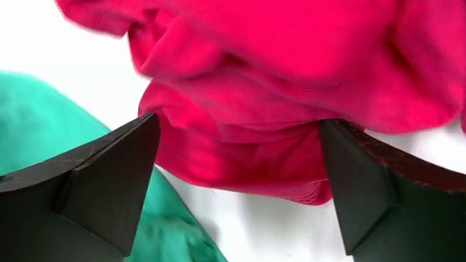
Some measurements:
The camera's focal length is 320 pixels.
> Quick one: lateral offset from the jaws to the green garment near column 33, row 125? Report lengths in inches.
7.1 in to the left
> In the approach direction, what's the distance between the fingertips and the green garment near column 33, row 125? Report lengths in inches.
roughly 2.5 in
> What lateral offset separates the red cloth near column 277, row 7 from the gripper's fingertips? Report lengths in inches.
0.6 in to the right
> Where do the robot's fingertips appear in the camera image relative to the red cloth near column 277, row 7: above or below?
below
